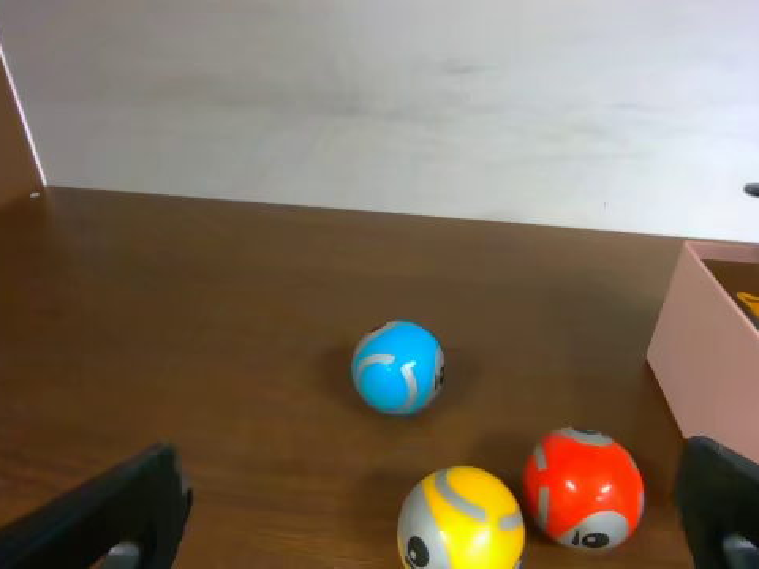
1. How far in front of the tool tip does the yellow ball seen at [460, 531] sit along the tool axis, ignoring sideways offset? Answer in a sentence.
In the pointing direction, the distance still to close between the jaws and the yellow ball seen at [460, 531] is 7.9 cm.
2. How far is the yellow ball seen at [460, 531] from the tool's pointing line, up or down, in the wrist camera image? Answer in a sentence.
Seen from the wrist camera, the yellow ball seen at [460, 531] sits off the gripper axis vertically, at 11.8 cm down.
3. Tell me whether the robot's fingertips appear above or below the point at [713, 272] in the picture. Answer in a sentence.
In the picture, the robot's fingertips are below the point at [713, 272].
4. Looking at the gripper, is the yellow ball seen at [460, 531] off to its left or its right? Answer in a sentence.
In this image, the yellow ball seen at [460, 531] sits on the gripper's right.
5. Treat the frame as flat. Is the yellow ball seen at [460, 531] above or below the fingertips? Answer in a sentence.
The yellow ball seen at [460, 531] appears below the fingertips in the frame.
